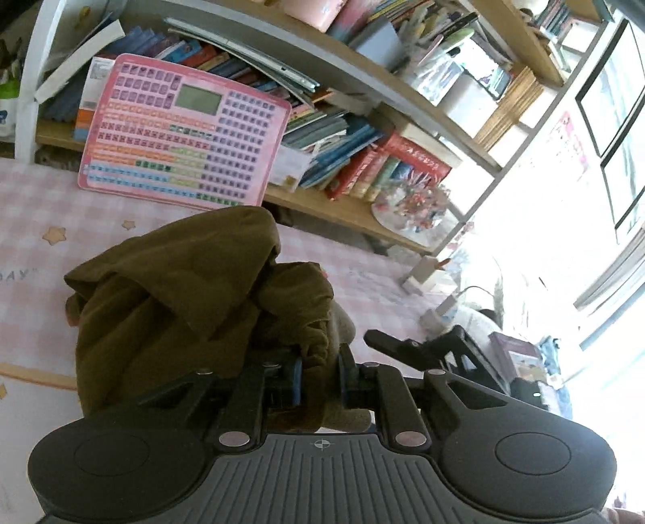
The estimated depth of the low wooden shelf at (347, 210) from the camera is 25 inches.
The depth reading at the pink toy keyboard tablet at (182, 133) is 15 inches.
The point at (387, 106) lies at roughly 23 inches from the camera.
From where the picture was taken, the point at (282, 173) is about 21 inches away.
